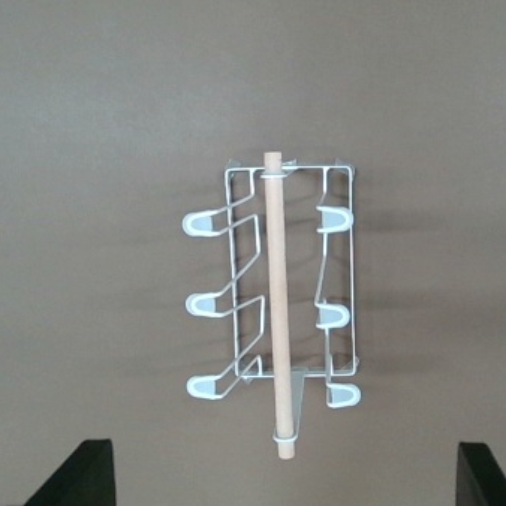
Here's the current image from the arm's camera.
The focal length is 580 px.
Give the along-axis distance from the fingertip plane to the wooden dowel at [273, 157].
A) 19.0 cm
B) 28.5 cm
B

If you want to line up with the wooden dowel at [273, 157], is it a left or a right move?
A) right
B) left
B

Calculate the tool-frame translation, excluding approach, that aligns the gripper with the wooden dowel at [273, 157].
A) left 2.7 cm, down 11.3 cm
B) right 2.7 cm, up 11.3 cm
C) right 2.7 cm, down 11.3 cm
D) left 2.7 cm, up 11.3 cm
D

